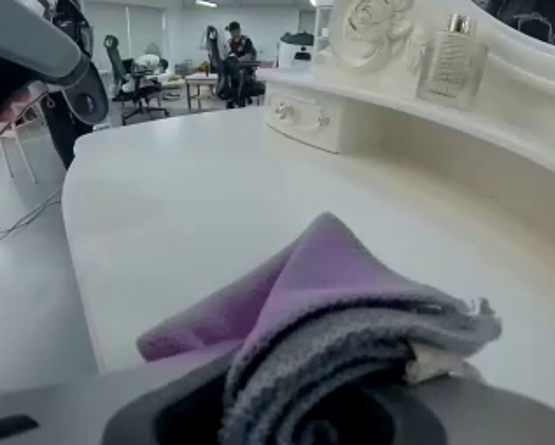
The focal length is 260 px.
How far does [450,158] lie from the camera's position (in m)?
0.302

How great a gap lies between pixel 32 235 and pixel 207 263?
1822 millimetres

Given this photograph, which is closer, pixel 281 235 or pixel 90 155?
pixel 281 235

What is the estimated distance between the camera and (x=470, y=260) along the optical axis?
18.7cm

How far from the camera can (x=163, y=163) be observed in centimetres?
29.8

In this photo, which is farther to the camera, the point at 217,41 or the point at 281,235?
the point at 217,41

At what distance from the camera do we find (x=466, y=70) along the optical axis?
0.671ft

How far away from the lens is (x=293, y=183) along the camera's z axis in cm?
27.3

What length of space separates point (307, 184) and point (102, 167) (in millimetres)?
249

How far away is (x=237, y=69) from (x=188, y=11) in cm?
280.7

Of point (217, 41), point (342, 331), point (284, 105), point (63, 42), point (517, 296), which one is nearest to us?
point (342, 331)

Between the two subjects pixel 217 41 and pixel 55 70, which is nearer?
pixel 55 70

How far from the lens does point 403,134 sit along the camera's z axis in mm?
346

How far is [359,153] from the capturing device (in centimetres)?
34.8

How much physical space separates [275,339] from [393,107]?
254 millimetres

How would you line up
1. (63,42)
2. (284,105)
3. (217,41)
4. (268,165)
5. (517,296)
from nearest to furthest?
(63,42)
(517,296)
(268,165)
(284,105)
(217,41)

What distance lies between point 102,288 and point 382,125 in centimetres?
37.7

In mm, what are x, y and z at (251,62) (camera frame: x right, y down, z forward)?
(-313, -1899, 2825)

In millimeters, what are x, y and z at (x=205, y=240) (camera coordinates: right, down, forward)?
(-54, 14, 195)

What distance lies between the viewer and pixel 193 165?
298mm

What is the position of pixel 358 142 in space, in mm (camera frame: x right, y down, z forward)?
(110, -109, 344)

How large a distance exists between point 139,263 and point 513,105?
0.400 metres

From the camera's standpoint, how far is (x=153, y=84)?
119.65 inches
